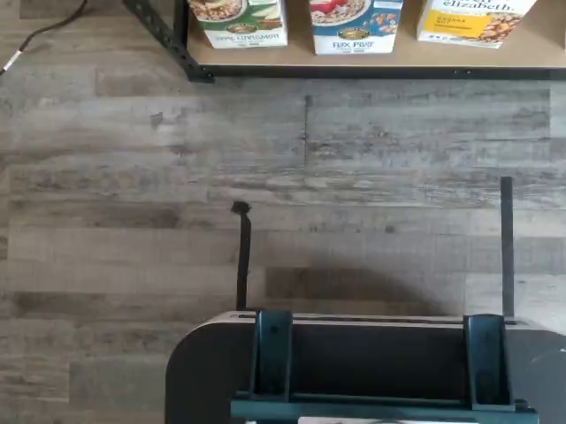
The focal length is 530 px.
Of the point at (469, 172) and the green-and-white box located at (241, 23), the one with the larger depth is the point at (469, 172).
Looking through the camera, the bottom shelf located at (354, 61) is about 89.2 cm away.
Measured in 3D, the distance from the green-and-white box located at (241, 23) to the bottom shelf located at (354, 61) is 20.0 cm.
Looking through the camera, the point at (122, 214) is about 100.8 cm away.
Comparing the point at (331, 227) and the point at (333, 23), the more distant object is the point at (331, 227).
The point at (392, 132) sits 95.8 cm from the camera.
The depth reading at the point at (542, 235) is 92.4 cm.
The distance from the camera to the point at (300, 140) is 97.5 cm.
